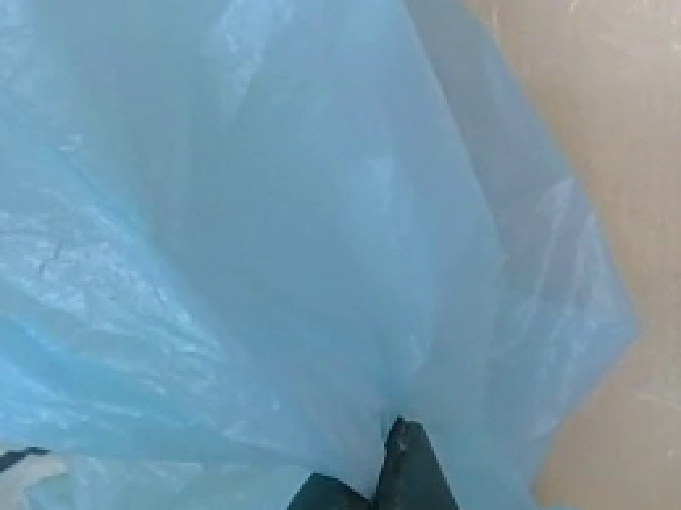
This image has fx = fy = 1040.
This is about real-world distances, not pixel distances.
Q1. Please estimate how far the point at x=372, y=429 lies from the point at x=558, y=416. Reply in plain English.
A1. Just about 3.2 in.

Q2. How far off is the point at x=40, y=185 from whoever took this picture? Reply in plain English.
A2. That's 8.1 in.

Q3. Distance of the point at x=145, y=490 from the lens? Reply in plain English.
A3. Depth: 8.7 in.

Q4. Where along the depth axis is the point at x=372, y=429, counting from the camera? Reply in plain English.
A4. It's about 5.6 in away.

